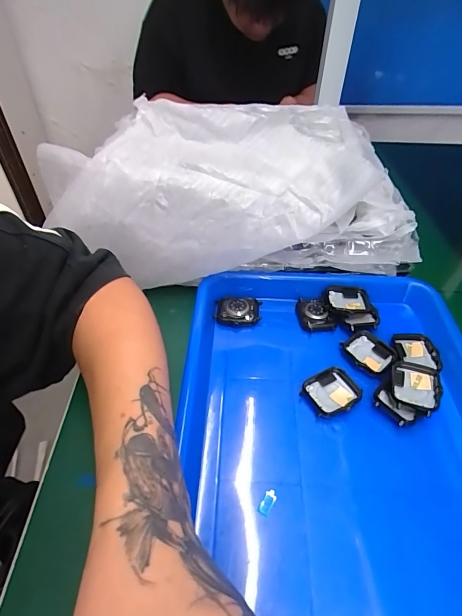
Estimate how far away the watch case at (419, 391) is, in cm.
30.5
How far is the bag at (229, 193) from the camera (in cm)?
37.6
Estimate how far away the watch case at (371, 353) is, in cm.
33.7
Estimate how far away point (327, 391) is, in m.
0.304
